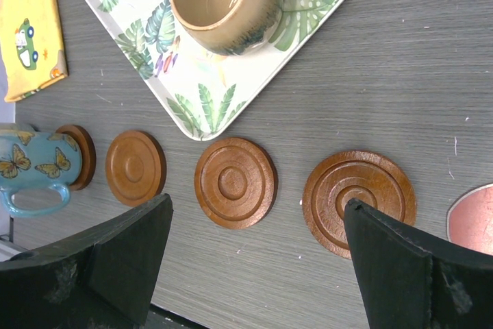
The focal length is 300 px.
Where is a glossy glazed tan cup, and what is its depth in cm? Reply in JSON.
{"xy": [232, 25], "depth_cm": 25.5}
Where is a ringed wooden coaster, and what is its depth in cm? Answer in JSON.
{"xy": [357, 174], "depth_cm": 29.2}
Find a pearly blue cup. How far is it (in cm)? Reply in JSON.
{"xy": [24, 159], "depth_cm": 39.2}
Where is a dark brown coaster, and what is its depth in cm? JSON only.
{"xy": [135, 157], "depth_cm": 42.2}
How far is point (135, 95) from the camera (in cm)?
42.6
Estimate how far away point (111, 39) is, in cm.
44.3
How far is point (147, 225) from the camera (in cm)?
11.9
